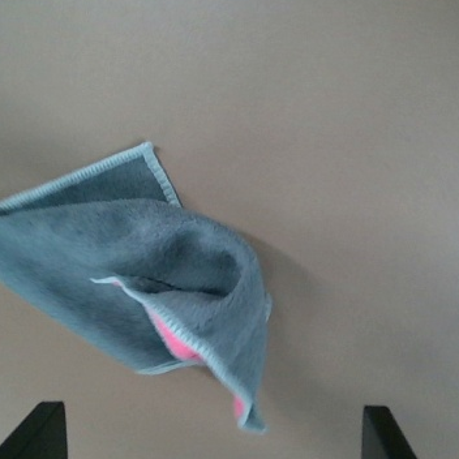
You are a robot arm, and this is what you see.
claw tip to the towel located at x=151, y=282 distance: 4.9 in
